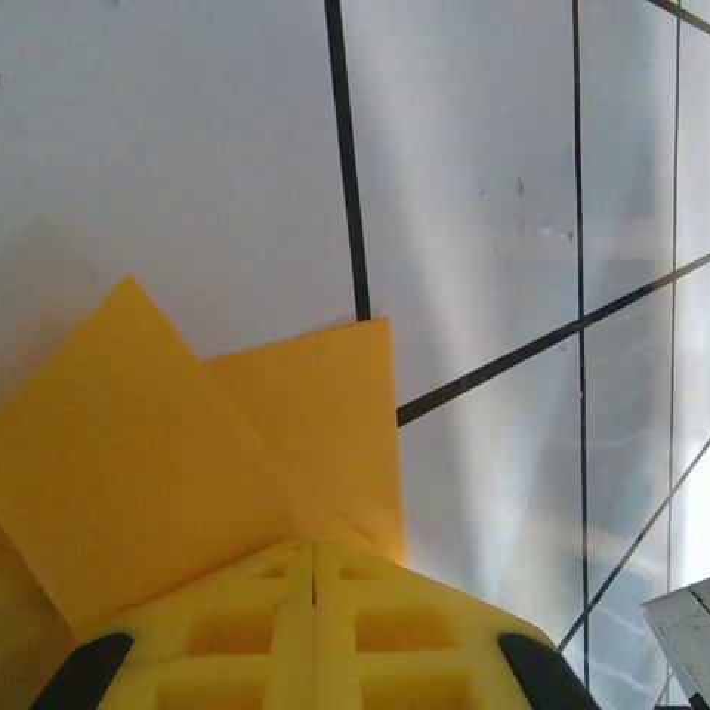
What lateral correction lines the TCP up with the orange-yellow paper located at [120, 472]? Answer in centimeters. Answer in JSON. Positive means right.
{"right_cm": -2.2}

